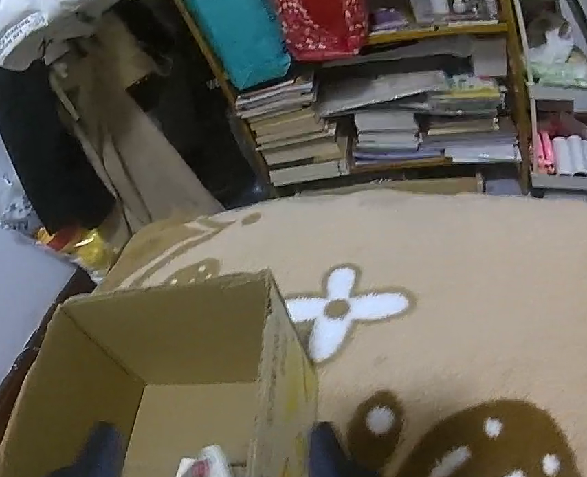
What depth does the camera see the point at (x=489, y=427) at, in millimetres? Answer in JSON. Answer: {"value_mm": 215}
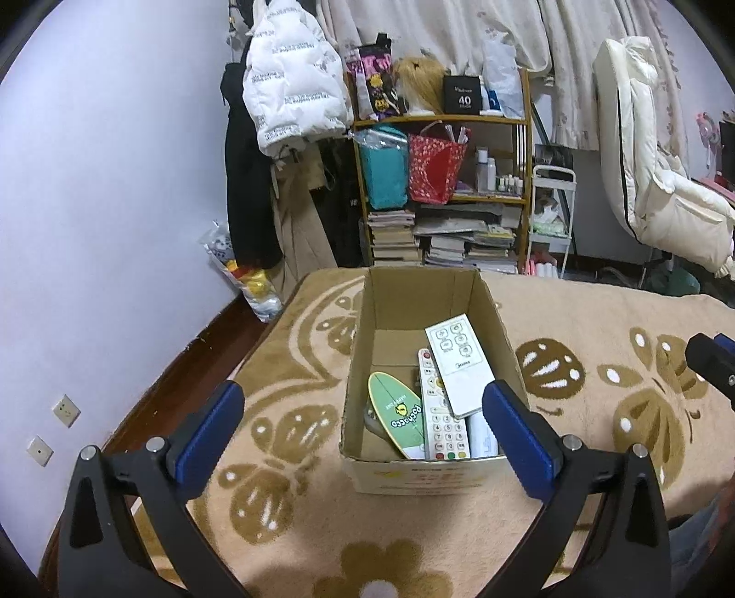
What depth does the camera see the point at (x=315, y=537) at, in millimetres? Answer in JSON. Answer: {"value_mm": 195}
